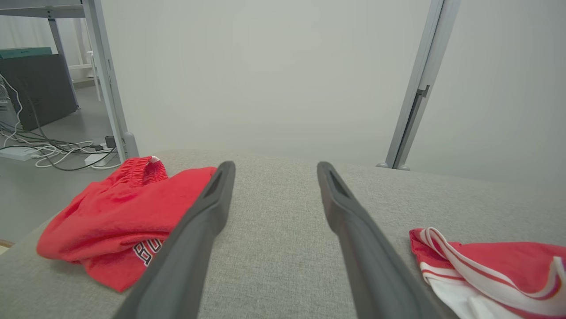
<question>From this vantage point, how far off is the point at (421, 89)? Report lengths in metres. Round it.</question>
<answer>Approximately 0.63 metres.</answer>
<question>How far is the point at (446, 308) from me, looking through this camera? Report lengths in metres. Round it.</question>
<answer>The point at (446, 308) sits about 0.18 metres away.</answer>
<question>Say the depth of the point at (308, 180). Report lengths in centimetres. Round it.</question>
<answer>Roughly 37 centimetres from the viewpoint.</answer>
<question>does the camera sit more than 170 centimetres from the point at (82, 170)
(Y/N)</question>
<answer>N</answer>
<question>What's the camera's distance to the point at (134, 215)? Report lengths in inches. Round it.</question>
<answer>Roughly 8 inches from the viewpoint.</answer>
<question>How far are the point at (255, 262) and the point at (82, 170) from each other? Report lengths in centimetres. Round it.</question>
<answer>~126 centimetres</answer>
